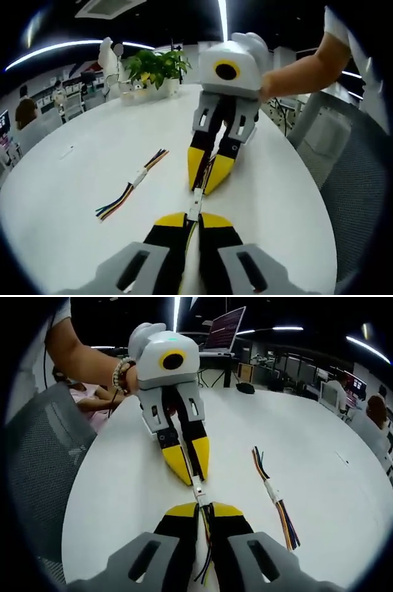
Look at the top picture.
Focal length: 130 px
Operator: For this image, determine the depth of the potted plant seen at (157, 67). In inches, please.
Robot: around 21.8in
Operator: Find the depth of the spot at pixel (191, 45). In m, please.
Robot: around 3.969m
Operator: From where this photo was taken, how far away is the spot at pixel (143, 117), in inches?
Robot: around 16.0in
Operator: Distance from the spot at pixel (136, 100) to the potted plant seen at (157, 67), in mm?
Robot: around 214mm
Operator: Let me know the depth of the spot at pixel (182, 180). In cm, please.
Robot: around 17.4cm
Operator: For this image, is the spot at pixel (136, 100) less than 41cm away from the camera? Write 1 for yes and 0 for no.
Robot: 0
